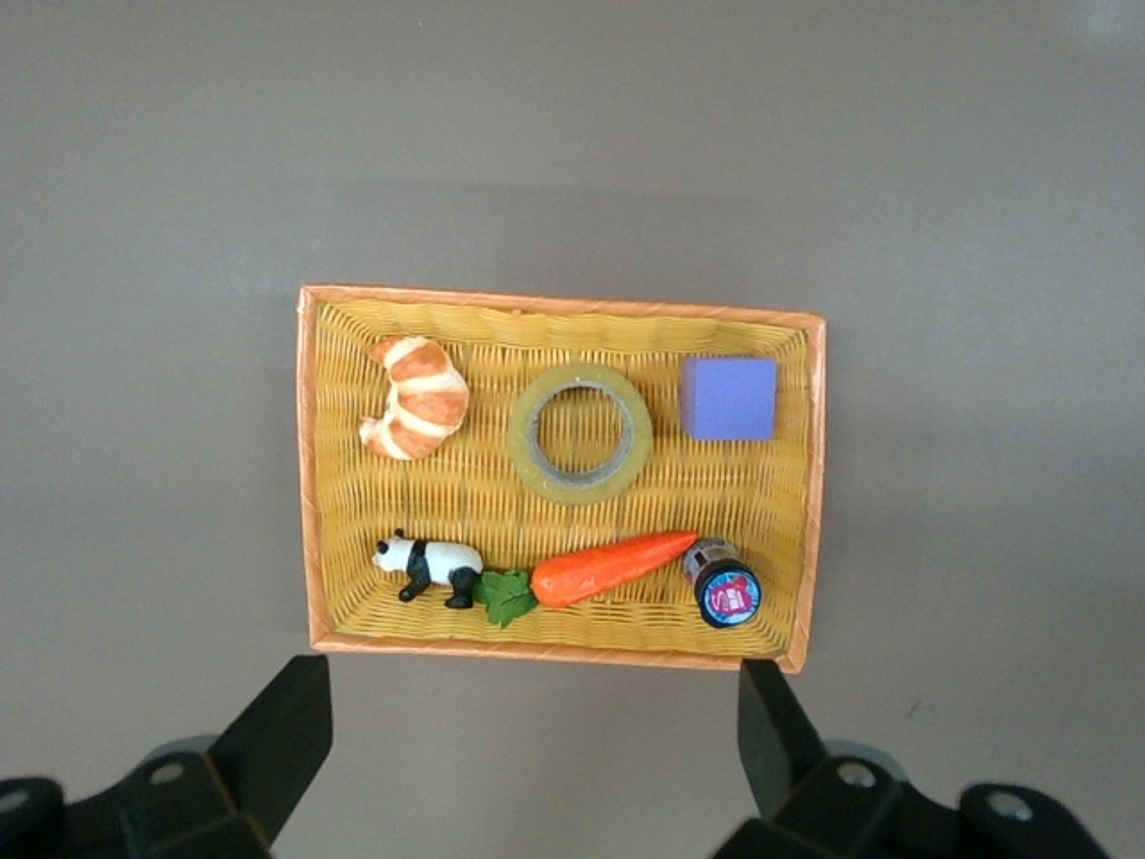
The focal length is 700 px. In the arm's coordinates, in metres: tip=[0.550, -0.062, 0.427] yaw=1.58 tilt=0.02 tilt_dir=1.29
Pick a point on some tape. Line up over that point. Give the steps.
Tape: pixel (566, 487)
Spot straight below the gripper: (559, 465)
Offset right in the picture ≈ 0.006 m
Offset up in the picture ≈ -0.012 m
Picture right, in the arm's axes = (cos(yaw), sin(yaw)) = (cos(1.58), sin(1.58)) = (-0.009, 1.000)
Picture up, in the arm's axes = (-sin(yaw), cos(yaw)) = (-1.000, -0.009)
Move = offset right × picture right + offset up × picture up = 0.006 × (-0.009, 1.000) + (-0.012) × (-1.000, -0.009) = (0.012, 0.006) m
Target = tip + move = (0.550, -0.062) + (0.012, 0.006) = (0.562, -0.056) m
Distance to move = √(0.012² + 0.006²) = 0.013 m
Already lined up (within 0.02 m)? 0.013 < 0.02, so yes
